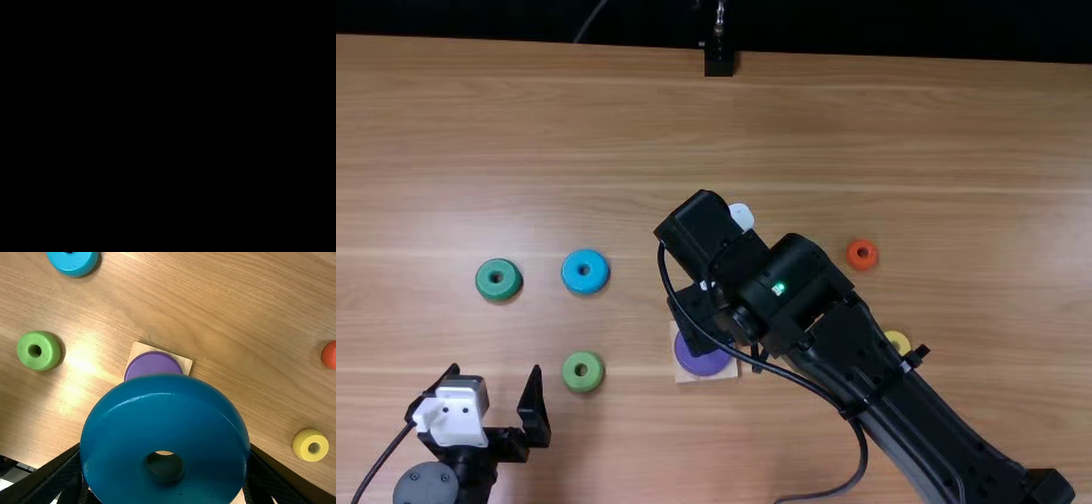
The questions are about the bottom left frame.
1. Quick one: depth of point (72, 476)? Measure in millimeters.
65mm
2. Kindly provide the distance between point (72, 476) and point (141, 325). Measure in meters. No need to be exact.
0.24m
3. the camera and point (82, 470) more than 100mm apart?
no
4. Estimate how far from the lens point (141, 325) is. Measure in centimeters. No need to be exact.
28cm
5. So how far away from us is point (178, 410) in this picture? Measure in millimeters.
69mm
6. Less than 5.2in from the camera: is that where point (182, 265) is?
no
